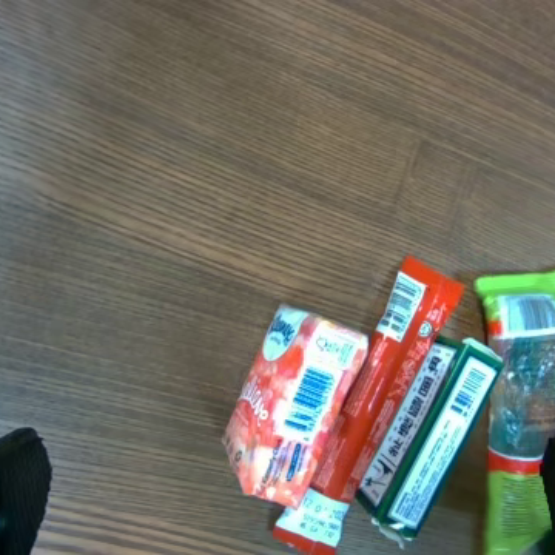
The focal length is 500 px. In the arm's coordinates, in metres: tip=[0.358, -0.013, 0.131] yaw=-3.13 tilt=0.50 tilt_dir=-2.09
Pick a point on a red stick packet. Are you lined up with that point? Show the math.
Red stick packet: pixel (426, 295)
Going straight down, the gripper lands at: (214, 340)
Offset right in the picture ~ 0.105 m
Offset up in the picture ~ 0.021 m
Picture right, in the arm's axes = (cos(yaw), sin(yaw)) = (cos(-3.13), sin(-3.13)) = (-1.000, -0.012)
Picture up, in the arm's axes = (-sin(yaw), cos(yaw)) = (0.012, -1.000)
Move = offset right * picture right + offset up * picture up = 0.105 * (-1.000, -0.012) + 0.021 * (0.012, -1.000) = (-0.105, -0.022) m
Target = tip + move = (0.358, -0.013) + (-0.105, -0.022) = (0.253, -0.035) m
Distance to move = sqrt((-0.105)**2 + (-0.022)**2) = 0.107 m
Lined up (within 0.02 m)? 0.107 >= 0.02, so no
